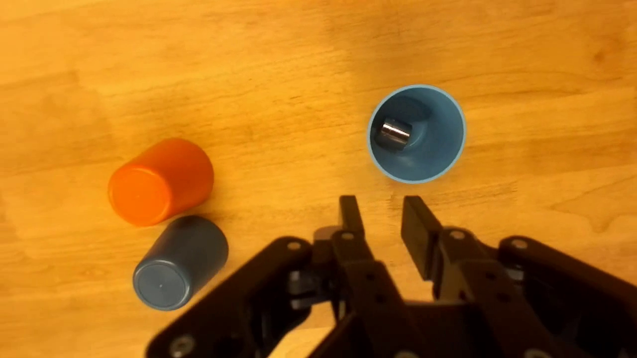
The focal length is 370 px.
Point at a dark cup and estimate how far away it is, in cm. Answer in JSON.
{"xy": [181, 261], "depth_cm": 32.4}
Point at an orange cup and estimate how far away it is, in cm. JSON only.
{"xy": [164, 181], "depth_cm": 30.8}
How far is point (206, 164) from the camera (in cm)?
38.1
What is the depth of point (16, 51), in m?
0.371
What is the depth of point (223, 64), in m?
0.362
